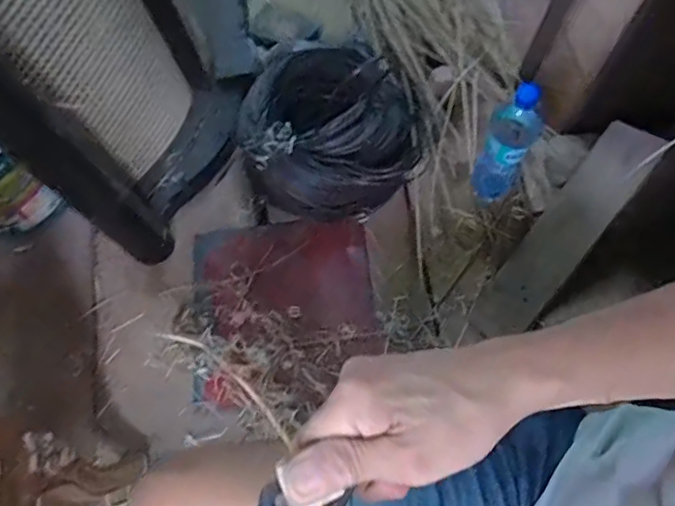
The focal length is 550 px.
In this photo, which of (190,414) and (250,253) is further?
(250,253)

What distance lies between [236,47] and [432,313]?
0.603 meters

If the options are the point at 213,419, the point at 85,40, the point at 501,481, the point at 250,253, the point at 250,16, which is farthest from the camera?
the point at 250,16

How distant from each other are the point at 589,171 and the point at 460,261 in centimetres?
24.8

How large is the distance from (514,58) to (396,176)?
1.339 feet

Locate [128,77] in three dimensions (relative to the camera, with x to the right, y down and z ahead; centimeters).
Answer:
(-33.6, -28.3, 88.8)

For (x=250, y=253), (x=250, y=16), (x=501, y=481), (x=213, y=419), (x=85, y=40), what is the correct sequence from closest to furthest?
(x=501, y=481), (x=85, y=40), (x=213, y=419), (x=250, y=253), (x=250, y=16)

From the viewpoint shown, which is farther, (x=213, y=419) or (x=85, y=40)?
(x=213, y=419)

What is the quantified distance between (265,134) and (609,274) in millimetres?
598

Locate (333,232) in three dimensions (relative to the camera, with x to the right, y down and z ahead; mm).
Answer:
(-6, -37, 987)

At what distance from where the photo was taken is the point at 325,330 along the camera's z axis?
3.039 ft

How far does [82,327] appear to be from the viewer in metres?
0.950

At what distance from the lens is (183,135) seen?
1031 mm

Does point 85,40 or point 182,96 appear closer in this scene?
point 85,40

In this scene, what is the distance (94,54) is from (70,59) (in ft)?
0.140

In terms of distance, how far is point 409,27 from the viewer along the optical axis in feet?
3.372

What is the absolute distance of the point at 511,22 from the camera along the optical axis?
1.107 m

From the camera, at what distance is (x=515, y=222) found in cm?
93.3

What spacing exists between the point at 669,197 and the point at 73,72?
86.7 centimetres

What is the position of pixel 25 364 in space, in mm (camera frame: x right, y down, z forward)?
(-517, 186, 918)

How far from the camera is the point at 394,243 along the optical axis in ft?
3.196

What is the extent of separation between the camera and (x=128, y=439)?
88.1 centimetres

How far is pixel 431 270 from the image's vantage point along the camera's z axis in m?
0.945
